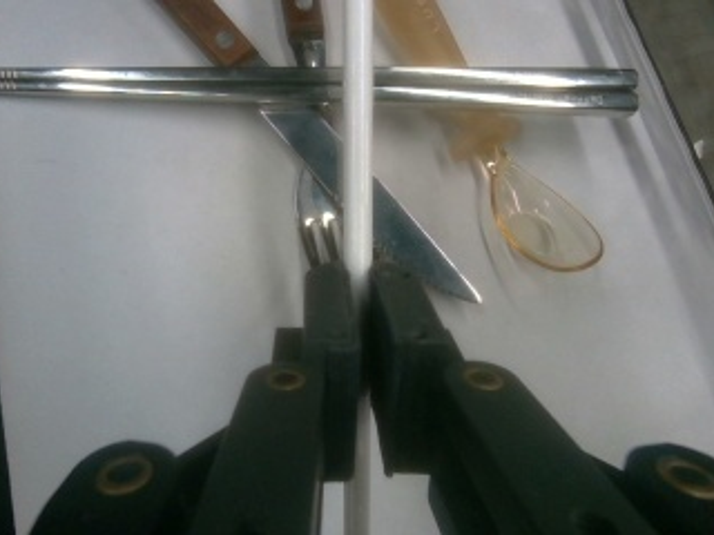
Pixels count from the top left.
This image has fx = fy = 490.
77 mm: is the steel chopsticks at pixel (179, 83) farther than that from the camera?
Yep
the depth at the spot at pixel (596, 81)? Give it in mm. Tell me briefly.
About 162 mm from the camera.
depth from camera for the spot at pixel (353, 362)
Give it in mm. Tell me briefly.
Maybe 74 mm.
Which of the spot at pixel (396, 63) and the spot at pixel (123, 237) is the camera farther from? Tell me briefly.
The spot at pixel (396, 63) sits farther back.
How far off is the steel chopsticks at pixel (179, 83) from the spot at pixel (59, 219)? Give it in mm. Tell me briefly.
It's about 57 mm.
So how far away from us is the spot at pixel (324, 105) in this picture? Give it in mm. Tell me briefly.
163 mm or so.
